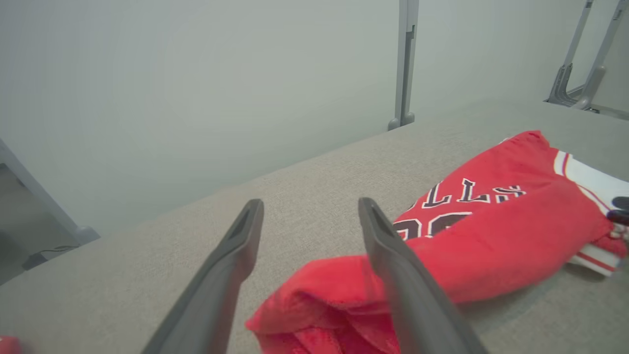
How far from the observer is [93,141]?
1.606ft

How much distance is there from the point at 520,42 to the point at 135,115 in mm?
1228

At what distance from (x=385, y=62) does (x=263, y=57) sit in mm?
341

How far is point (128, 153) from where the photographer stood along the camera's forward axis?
0.528m

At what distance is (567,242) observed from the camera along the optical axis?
0.501 feet

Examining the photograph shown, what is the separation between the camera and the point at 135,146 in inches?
20.79

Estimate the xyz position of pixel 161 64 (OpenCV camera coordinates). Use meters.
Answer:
(-0.304, -0.246, 0.472)

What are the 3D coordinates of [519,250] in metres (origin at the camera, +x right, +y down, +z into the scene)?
(0.122, 0.037, 0.140)

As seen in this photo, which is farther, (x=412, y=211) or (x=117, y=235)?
(x=117, y=235)

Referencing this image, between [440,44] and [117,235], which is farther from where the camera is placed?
[440,44]

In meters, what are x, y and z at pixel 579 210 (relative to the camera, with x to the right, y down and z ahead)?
(0.194, 0.017, 0.168)

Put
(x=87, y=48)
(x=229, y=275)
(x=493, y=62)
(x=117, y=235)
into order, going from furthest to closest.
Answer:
(x=493, y=62) → (x=87, y=48) → (x=117, y=235) → (x=229, y=275)

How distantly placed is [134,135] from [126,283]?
0.397 meters

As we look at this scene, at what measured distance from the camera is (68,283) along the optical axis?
26.2 centimetres

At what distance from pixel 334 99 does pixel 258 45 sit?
237mm

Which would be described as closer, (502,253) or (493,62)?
(502,253)

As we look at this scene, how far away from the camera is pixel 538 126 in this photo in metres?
0.387

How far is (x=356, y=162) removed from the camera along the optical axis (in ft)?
1.245

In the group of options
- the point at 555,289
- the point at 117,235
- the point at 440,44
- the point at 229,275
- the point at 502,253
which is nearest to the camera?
the point at 229,275

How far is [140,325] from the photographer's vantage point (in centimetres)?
20.2

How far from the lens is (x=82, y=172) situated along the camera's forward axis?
50.9 centimetres

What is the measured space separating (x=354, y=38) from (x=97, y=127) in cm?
61.1

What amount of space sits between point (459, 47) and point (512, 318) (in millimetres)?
847
